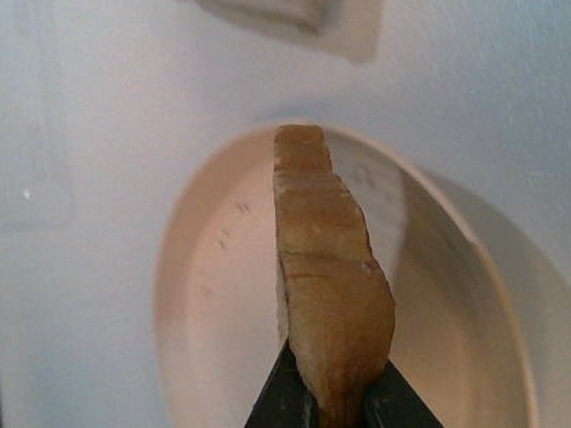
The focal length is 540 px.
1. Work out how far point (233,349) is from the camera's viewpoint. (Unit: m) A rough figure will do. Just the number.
0.30
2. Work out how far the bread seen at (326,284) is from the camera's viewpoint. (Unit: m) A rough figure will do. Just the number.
0.09
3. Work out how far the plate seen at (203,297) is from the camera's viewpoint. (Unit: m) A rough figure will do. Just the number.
0.31
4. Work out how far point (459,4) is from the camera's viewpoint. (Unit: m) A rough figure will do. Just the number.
0.22
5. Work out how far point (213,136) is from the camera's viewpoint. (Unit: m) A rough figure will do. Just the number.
0.33
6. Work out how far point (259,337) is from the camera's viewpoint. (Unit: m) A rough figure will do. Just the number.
0.29
